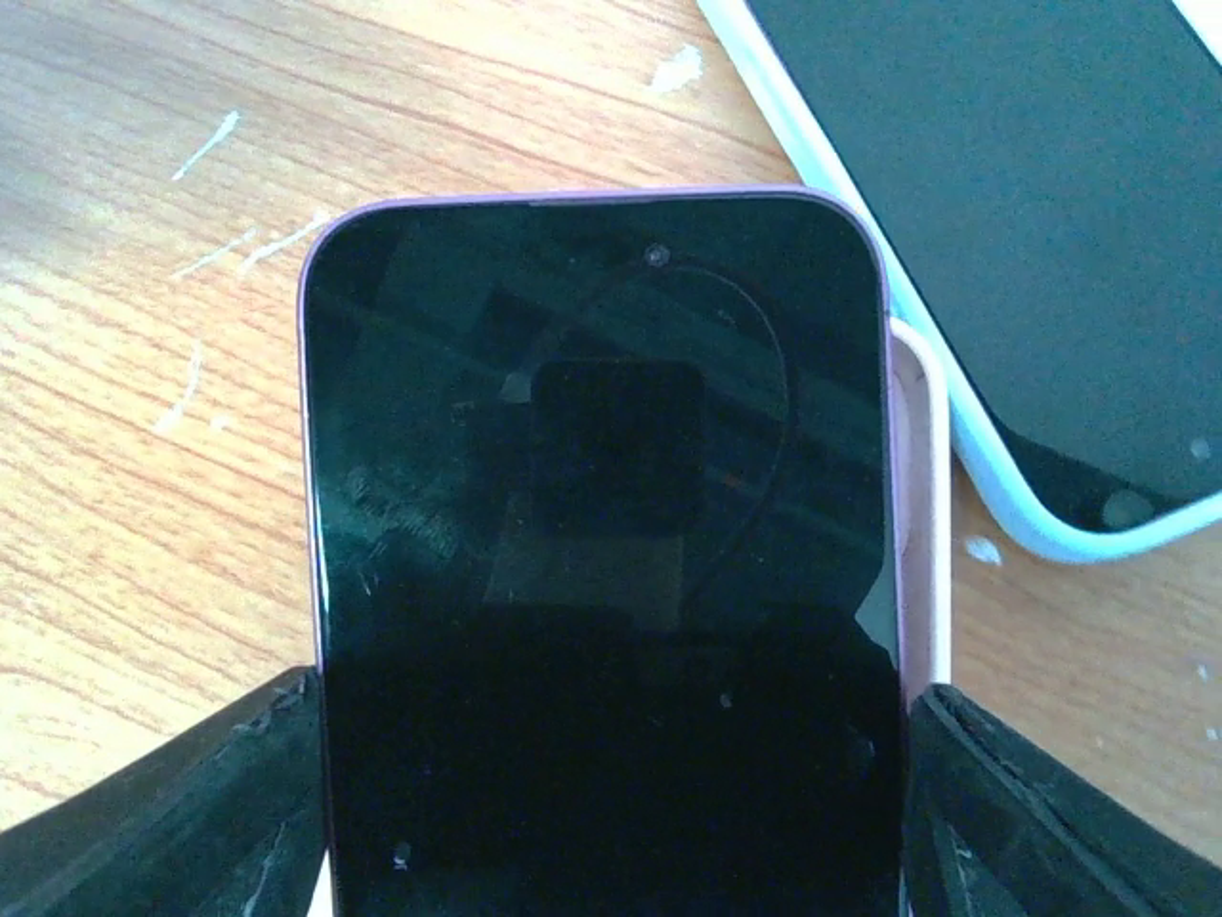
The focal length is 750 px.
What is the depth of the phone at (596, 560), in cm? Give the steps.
Physical span ≈ 7.0 cm
Opposite edges: (314, 571), (895, 549)
Apparent span = √((895 − 314)² + (571 − 549)²) = 581 px
Distance from the camera = focal length × physical span / apparent span = 750 × 7.0 / 581 = 9.0 cm
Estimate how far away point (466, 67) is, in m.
0.154
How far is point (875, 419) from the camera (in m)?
0.091
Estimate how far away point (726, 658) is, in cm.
9.0
